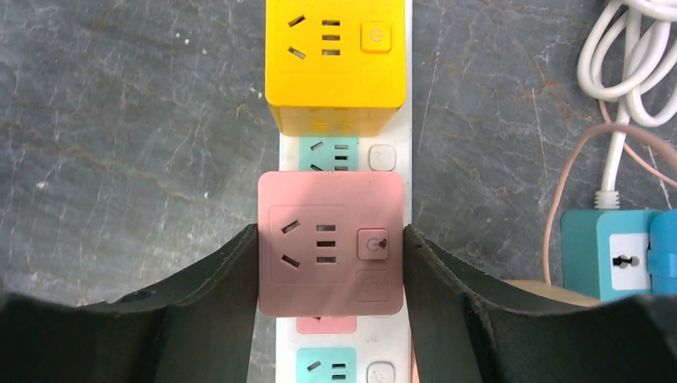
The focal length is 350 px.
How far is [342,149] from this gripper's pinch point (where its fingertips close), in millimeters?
63

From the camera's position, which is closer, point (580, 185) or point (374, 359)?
point (374, 359)

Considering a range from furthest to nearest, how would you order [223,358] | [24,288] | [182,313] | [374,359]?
1. [24,288]
2. [374,359]
3. [223,358]
4. [182,313]

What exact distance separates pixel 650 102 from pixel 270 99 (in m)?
0.269

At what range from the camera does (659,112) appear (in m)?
0.243

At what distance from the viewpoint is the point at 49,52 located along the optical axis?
0.734 ft

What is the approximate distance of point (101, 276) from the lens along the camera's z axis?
0.722 ft

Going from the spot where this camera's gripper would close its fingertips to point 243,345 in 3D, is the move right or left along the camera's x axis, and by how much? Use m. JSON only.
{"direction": "left", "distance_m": 0.029}

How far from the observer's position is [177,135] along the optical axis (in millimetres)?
226

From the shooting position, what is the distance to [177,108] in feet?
0.743

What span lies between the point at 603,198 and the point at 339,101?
0.644 feet

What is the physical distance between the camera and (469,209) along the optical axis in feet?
0.768

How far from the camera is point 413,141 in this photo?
234mm

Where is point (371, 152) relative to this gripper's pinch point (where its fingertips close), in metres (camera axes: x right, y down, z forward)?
(0.022, -0.040, 0.049)

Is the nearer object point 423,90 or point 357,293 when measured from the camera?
point 357,293

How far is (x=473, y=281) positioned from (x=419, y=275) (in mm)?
29

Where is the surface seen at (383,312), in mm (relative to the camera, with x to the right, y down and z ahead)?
(19, 48, 137)

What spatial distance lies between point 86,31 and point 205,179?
0.412 ft

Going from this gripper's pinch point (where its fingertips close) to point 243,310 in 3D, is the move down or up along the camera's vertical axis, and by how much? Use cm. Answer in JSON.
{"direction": "down", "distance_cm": 2.1}

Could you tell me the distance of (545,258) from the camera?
0.235m

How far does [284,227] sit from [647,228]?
0.221 metres

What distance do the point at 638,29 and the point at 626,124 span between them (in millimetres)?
62

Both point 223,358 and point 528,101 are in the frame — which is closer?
point 223,358

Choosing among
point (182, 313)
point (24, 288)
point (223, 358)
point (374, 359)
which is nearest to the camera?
point (182, 313)

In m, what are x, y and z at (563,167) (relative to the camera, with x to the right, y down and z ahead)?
(0.158, -0.017, 0.238)

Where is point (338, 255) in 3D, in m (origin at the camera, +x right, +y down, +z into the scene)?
(0.001, 0.025, 0.137)

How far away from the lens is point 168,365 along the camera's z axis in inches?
2.51
